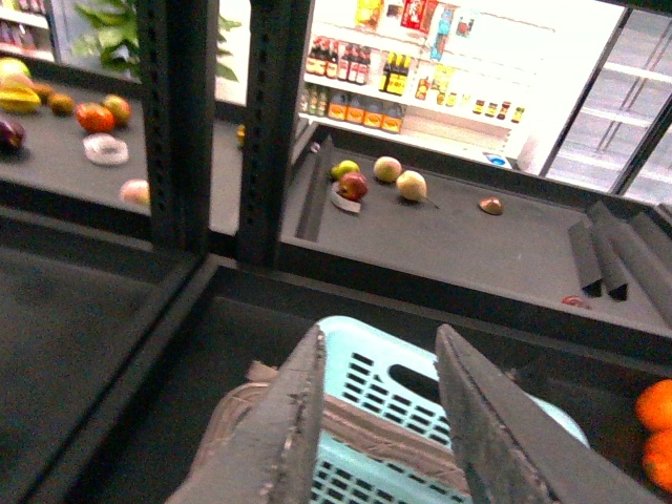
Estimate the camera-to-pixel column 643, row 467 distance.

25.1 inches

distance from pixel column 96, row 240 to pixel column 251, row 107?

14.5 inches

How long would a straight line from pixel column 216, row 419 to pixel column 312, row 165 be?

43.6 inches

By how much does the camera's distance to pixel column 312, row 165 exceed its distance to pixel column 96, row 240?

22.8 inches

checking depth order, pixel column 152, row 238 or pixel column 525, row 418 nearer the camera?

pixel column 525, row 418

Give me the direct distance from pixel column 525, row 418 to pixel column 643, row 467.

30.9 inches

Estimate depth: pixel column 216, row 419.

10.1 inches

